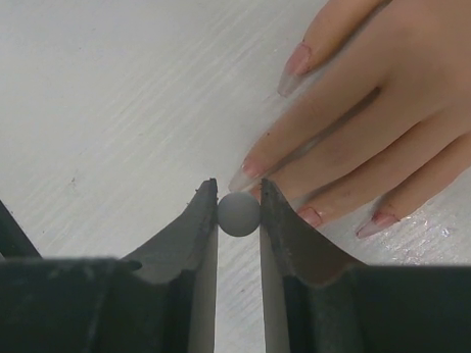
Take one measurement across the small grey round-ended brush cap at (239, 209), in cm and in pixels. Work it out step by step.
True size ~ 1.4 cm
Edges: (239, 192), (239, 236)
Size in pixels = 236 - 192 = 44 px
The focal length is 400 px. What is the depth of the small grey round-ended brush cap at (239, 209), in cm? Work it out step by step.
Depth = focal length * true size / size in pixels = 400 * 1.4 / 44 = 12.7 cm
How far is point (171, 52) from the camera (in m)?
0.20
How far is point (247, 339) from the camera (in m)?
0.20
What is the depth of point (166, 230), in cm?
9.8
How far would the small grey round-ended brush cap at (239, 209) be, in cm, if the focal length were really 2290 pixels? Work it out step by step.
Depth = focal length * true size / size in pixels = 2290 * 1.4 / 44 = 72.9 cm
